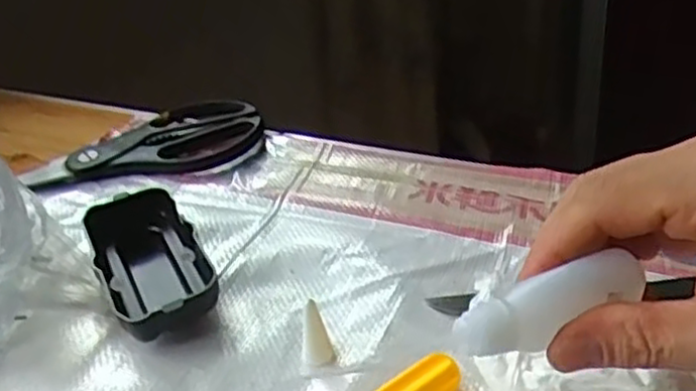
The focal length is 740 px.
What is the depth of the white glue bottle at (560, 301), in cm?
24.5
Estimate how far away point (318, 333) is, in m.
0.33
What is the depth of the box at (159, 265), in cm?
39.8
